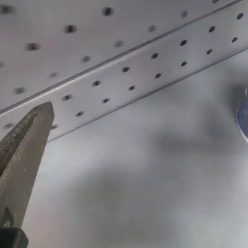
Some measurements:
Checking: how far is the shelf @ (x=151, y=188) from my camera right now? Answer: 18.3 cm.
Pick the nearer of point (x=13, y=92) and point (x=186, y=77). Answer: Point (x=13, y=92).
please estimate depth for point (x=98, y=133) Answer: 21.6 cm.
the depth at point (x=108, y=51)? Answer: 17.2 cm.
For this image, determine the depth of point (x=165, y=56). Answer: 19.8 cm.
